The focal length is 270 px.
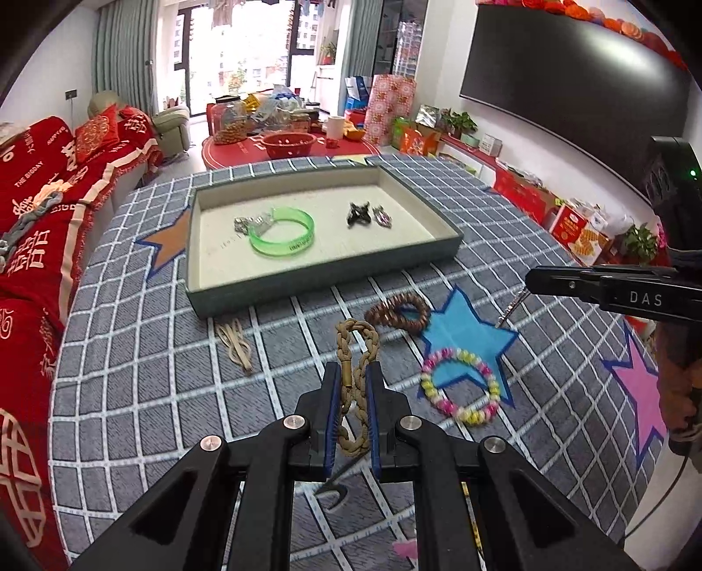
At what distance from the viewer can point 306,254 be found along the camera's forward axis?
27.9cm

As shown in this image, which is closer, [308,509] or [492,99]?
[308,509]

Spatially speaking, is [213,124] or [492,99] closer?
[213,124]

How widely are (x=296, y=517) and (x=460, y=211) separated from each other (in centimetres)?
45.0

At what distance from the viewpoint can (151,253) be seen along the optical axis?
26.3 centimetres

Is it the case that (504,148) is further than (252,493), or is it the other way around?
(504,148)

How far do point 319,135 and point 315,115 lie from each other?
198 mm

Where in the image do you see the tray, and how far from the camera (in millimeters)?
(325, 281), 247 millimeters

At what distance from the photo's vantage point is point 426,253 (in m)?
0.279

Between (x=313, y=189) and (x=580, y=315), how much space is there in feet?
1.416

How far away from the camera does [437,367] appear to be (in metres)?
0.210

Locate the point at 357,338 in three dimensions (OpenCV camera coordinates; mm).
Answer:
(3, 31, 221)

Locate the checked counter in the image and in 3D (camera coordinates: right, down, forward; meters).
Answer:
(132,374), at (-0.188, 0.062, 0.166)

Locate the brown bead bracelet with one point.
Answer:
[397, 313]

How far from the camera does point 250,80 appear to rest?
3.047 metres

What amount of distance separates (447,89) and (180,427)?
3.047 meters

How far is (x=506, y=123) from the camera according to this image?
1599 mm

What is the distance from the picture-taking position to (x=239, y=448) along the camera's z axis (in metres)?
0.065

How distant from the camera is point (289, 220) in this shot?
319mm

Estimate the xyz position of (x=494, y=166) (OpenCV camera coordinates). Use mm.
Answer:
(1031, -983, 1620)
